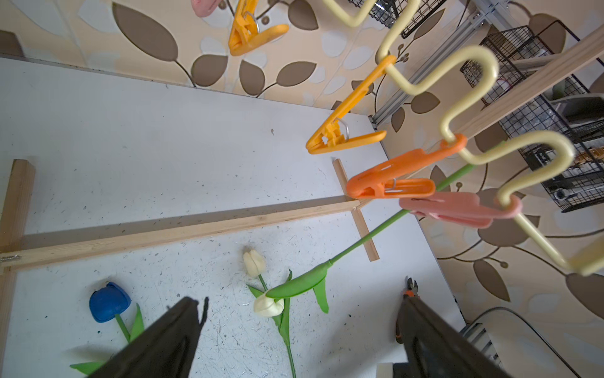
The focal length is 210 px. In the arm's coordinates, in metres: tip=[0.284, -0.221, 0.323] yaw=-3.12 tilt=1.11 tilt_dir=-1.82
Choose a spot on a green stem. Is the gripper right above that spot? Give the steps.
Green stem: pixel (118, 318)
Spot straight below the gripper: (207, 325)
Offset right in the picture ≈ -0.113 m
Offset up in the picture ≈ 0.006 m
Picture right, in the arm's axes = (cos(yaw), sin(yaw)) = (cos(-3.12), sin(-3.12)) = (-1.000, -0.022)
Picture up, in the arm's axes = (-sin(yaw), cos(yaw)) = (0.022, -1.000)
Move = offset right · picture right + offset up · picture up = -0.113 · (-1.000, -0.022) + 0.006 · (0.022, -1.000) = (0.113, -0.004) m
New position = tip + move = (0.284, -0.221) + (0.113, -0.004) = (0.397, -0.225) m
Distance to move = √(0.113² + (-0.004)²) = 0.113 m
Lined up (within 0.02 m)? 0.113 ≥ 0.02, so no
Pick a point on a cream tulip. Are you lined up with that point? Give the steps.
Cream tulip: pixel (254, 261)
Spot straight below the gripper: (207, 325)
Offset right in the picture ≈ 0.061 m
Offset up in the picture ≈ 0.095 m
Picture right, in the arm's axes = (cos(yaw), sin(yaw)) = (cos(-3.12), sin(-3.12)) = (-1.000, -0.022)
Picture up, in the arm's axes = (-sin(yaw), cos(yaw)) = (0.022, -1.000)
Move = offset right · picture right + offset up · picture up = 0.061 · (-1.000, -0.022) + 0.095 · (0.022, -1.000) = (-0.059, -0.096) m
New position = tip + move = (0.284, -0.221) + (-0.059, -0.096) = (0.225, -0.317) m
Distance to move = √((-0.059)² + (-0.096)²) = 0.113 m
Lined up (within 0.02 m)? 0.113 ≥ 0.02, so no
